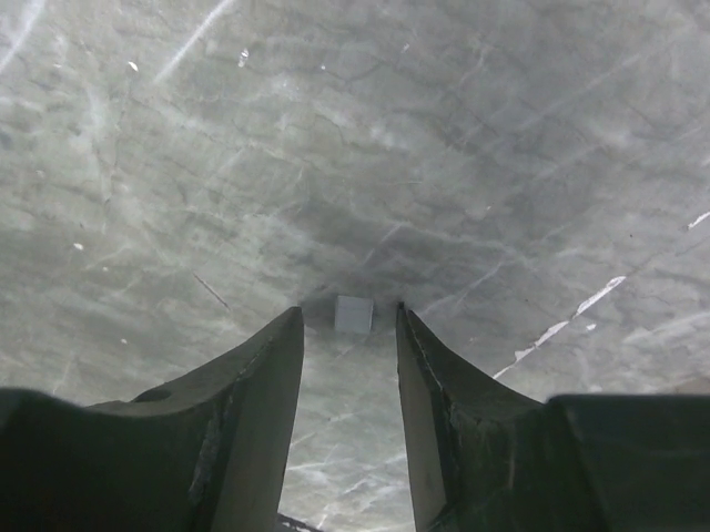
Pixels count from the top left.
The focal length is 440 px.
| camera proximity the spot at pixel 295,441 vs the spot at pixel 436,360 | the spot at pixel 436,360 |
